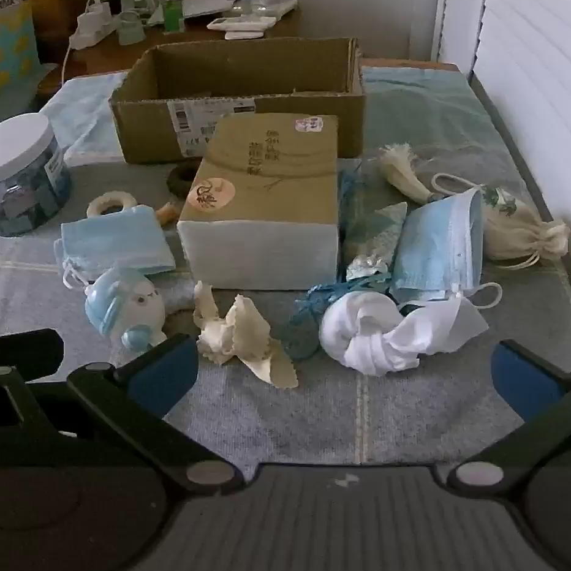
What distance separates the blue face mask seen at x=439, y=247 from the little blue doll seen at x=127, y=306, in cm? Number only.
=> 18.3
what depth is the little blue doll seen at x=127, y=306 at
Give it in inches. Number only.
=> 9.0
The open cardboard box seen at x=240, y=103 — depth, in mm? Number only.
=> 350
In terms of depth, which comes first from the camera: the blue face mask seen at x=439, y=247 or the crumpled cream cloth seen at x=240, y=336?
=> crumpled cream cloth
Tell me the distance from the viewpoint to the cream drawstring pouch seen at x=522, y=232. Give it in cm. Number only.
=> 29.2
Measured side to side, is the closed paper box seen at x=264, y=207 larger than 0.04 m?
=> Yes.
